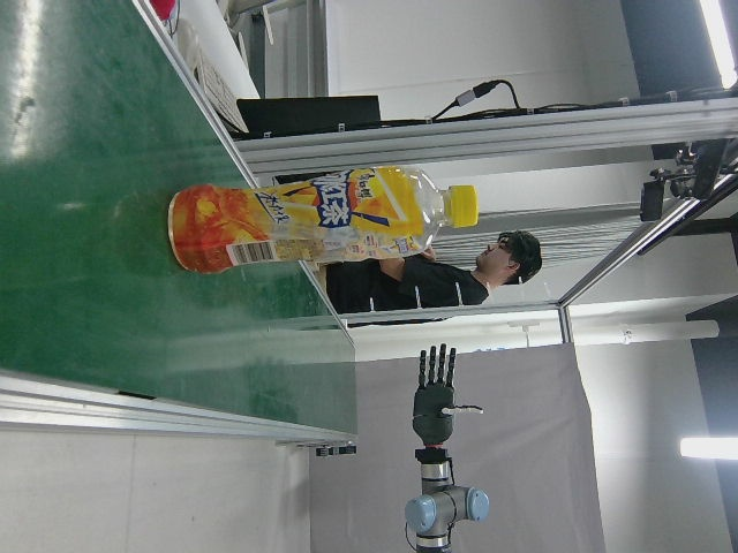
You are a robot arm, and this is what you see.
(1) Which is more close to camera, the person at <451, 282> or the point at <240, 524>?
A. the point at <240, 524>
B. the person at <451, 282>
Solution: A
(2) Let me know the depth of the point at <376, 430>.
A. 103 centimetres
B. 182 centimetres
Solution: B
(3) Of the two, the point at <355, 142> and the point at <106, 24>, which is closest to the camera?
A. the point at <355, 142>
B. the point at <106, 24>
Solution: B
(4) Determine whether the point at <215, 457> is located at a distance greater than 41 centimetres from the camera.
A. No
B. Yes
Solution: B
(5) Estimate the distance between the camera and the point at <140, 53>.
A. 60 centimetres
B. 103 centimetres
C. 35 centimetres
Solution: C
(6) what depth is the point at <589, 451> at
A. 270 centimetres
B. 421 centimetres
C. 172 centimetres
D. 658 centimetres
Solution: C
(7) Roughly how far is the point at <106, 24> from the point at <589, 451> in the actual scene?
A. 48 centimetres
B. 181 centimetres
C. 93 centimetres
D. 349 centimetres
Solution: B
